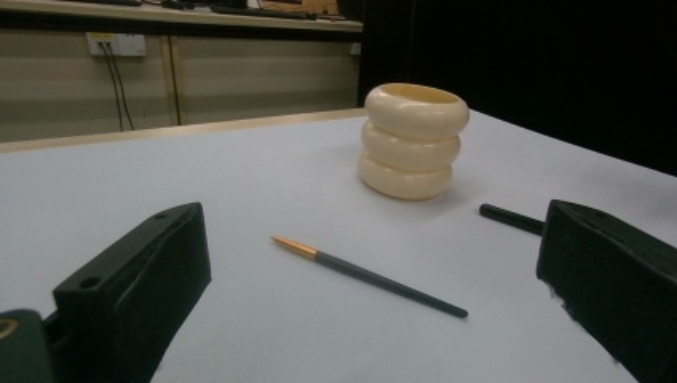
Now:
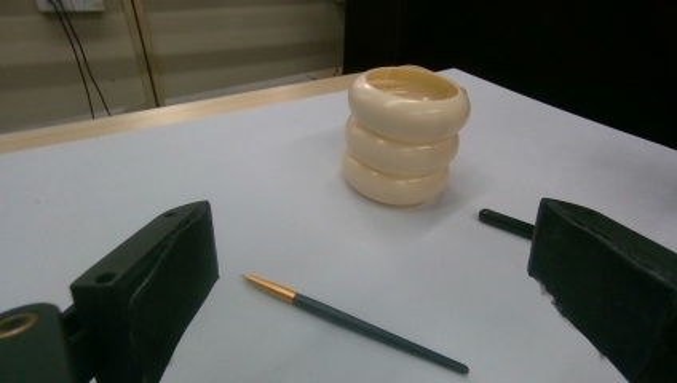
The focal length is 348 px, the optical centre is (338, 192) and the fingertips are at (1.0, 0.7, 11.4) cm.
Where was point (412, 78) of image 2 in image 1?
[420, 92]
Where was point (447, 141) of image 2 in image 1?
[450, 140]
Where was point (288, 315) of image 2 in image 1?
[310, 270]
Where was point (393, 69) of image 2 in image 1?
[404, 86]
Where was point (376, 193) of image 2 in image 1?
[388, 188]
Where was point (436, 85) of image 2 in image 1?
[440, 96]
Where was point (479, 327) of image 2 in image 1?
[479, 288]
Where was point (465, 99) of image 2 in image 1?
[465, 106]
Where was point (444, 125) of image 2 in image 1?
[447, 124]
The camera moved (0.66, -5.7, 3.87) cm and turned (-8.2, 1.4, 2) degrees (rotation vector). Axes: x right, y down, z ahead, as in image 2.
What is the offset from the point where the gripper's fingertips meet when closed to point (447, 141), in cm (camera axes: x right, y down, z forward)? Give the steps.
In image 1: (450, 140)
Lens distortion: small
Without the rotation = (450, 140) rotated by (8.2, -1.4, -2) degrees = (441, 84)
Disparity in y = 84 - 141 = -57 px
Pixels from centre = 84 - 192 = -108 px
Depth = (focal length × move down - pixels from centre × move ahead) / disparity = (348 × (-5.7) - (-108) × 3.87) / (-57) = (-1983.6 - (-417.96)) / (-57) = -1565.64 / (-57) = 27.5 cm
Right of the camera = (x - centre x) × depth / focal length = (447 - 338) × 27.5 / 348 = 8.6 cm
Down from the camera = (y - centre y) × depth / focal length = (141 - 192) × 27.5 / 348 = -4.0 cm
From the fingertips = (right, down, depth) - fingertips = (8.6, -4.0, 27.5) - (1.0, 0.7, 11.4) = (7.6, -4.7, 16.1) cm
Would the fingertips close on that exact spot? no
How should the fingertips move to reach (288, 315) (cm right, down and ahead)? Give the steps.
In image 1: (310, 270)
Lens distortion: small
Without the rotation = (310, 270) rotated by (8.2, -1.4, -2) degrees = (304, 220)
Disparity in y = 220 - 315 = -95 px
Pixels from centre = 220 - 192 = 28 px
Depth = (focal length × move down - pixels from centre × move ahead) / disparity = (348 × (-5.7) - 28 × 3.87) / (-95) = (-1983.6 - 108.36) / (-95) = -2091.96 / (-95) = 22.0 cm
Right of the camera = (x - centre x) × depth / focal length = (288 - 338) × 22.0 / 348 = -3.2 cm
Down from the camera = (y - centre y) × depth / focal length = (315 - 192) × 22.0 / 348 = 7.8 cm
From the fingertips = (right, down, depth) - fingertips = (-3.2, 7.8, 22.0) - (1.0, 0.7, 11.4) = (-4.2, 7.1, 10.6) cm
Would the fingertips close on that exact spot? no
